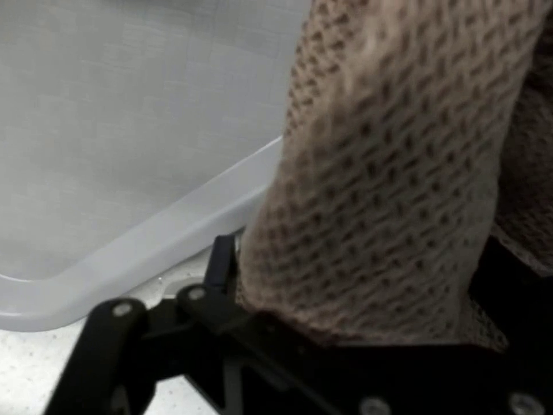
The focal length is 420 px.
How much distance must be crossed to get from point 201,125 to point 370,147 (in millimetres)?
94

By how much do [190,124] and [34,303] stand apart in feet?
0.39

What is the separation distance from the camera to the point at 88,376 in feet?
0.28

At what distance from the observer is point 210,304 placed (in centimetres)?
10.7

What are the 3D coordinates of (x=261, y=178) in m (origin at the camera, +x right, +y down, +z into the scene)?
(-0.006, -0.011, 0.164)

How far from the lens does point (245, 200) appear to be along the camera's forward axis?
164mm

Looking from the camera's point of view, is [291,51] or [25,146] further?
[25,146]

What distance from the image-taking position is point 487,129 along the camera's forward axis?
0.301ft

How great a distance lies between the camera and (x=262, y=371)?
0.281ft

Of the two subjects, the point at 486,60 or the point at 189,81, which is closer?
the point at 486,60

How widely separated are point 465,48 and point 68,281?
0.19 meters

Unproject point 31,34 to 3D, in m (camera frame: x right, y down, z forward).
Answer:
(-0.092, -0.065, 0.156)

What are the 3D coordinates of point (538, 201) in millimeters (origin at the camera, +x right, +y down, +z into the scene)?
(86, -2, 140)

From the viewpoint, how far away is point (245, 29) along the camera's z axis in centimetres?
14.9

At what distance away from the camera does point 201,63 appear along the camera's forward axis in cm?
15.6

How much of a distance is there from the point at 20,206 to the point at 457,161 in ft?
0.60

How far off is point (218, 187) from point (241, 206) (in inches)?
0.61

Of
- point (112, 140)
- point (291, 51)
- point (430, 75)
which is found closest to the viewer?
point (430, 75)

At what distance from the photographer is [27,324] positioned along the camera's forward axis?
201 millimetres

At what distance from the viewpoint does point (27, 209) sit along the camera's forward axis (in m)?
0.19

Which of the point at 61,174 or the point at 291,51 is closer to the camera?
the point at 291,51

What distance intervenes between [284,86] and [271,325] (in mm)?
96

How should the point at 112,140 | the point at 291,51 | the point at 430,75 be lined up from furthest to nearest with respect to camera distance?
the point at 112,140 > the point at 291,51 > the point at 430,75
